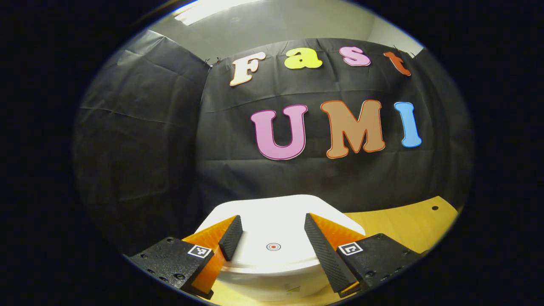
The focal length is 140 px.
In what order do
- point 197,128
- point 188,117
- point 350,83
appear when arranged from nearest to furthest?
1. point 350,83
2. point 188,117
3. point 197,128

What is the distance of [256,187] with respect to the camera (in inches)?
28.11

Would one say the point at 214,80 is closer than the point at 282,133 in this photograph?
No

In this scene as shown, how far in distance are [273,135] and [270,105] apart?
7.16 inches

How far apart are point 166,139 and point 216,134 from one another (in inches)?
12.41

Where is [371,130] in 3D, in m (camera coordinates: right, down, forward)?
(0.469, -0.130, 0.498)

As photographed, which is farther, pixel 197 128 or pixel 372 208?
pixel 197 128

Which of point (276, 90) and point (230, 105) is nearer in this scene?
point (276, 90)

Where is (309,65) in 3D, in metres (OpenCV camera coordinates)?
(0.210, -0.575, 0.583)

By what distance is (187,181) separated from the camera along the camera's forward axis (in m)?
0.66

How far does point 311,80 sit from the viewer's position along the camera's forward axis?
580 mm

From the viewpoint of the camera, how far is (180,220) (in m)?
0.52

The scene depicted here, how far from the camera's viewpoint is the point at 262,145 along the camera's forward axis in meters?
0.68

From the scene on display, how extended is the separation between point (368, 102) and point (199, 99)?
3.422ft

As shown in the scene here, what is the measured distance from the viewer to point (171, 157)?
0.55 meters

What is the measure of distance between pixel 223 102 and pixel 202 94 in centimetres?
25.2

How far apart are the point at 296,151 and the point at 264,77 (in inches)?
20.40

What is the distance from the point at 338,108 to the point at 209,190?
3.052 feet

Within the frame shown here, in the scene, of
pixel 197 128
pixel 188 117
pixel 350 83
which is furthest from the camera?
pixel 197 128

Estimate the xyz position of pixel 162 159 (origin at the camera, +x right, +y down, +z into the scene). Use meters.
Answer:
(-0.527, 0.028, 0.485)

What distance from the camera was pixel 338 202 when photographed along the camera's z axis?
0.59 meters

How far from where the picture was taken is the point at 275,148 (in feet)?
2.16

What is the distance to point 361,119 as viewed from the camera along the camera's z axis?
507 mm
